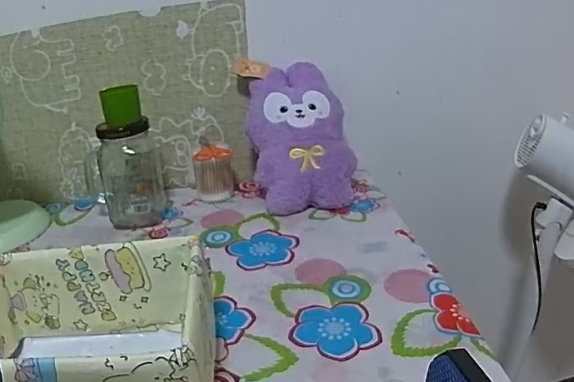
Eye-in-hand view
Operator: In a copy of this image mirrored left-to-right, is the green lid to the right or left of the purple plush rabbit?
Robot: Right.
Operator: If the purple plush rabbit should be pushed toward the green lid, do the fingers go on its right or left side in the camera image?
Robot: Right.
